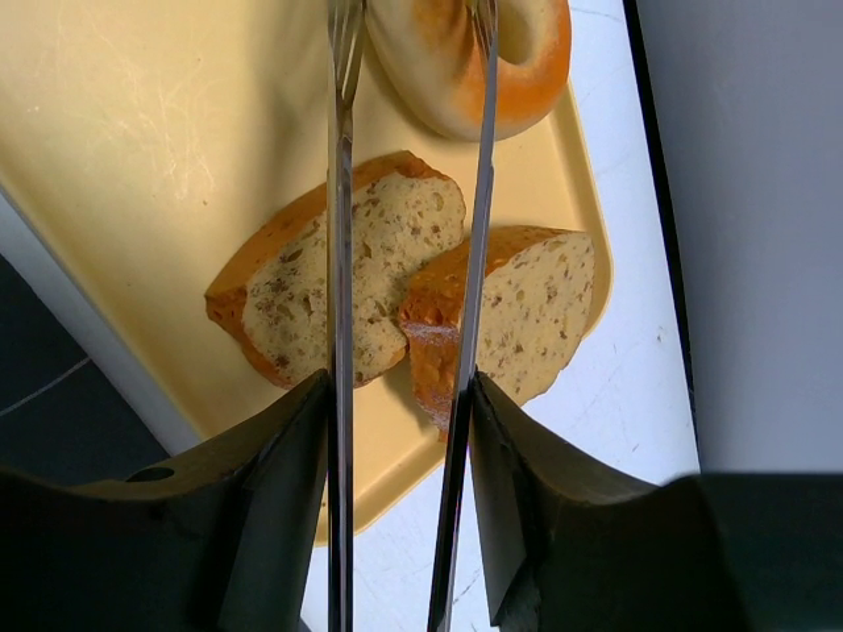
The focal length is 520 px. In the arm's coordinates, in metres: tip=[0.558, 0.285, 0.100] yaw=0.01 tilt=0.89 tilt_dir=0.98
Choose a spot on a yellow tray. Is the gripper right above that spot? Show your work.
Yellow tray: pixel (132, 171)
Spot straight below the gripper: (327, 347)
Offset right in the picture ≈ -0.056 m
Offset up in the picture ≈ 0.061 m
Picture right, in the arm's axes = (cos(yaw), sin(yaw)) = (cos(0.01), sin(0.01)) = (1.000, 0.010)
Picture up, in the arm's axes = (-sin(yaw), cos(yaw)) = (-0.010, 1.000)
Move = offset right × picture right + offset up × picture up = -0.056 × (1.000, 0.010) + 0.061 × (-0.010, 1.000) = (-0.057, 0.060) m
Target = tip + move = (0.558, 0.285) + (-0.057, 0.060) = (0.501, 0.345) m
Length of the move = √((-0.057)² + 0.060²) = 0.083 m
Lined up (within 0.02 m)? 0.083 ≥ 0.02, so no
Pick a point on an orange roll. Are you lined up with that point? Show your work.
Orange roll: pixel (461, 59)
Spot straight below the gripper: (327, 347)
Offset right in the picture ≈ 0.046 m
Offset up in the picture ≈ 0.102 m
Picture right, in the arm's axes = (cos(yaw), sin(yaw)) = (cos(0.01), sin(0.01)) = (1.000, 0.010)
Picture up, in the arm's axes = (-sin(yaw), cos(yaw)) = (-0.010, 1.000)
Move = offset right × picture right + offset up × picture up = 0.046 × (1.000, 0.010) + 0.102 × (-0.010, 1.000) = (0.045, 0.102) m
Target = tip + move = (0.558, 0.285) + (0.045, 0.102) = (0.603, 0.387) m
Length of the move = √(0.045² + 0.102²) = 0.111 m
Lined up (within 0.02 m)? 0.111 ≥ 0.02, so no
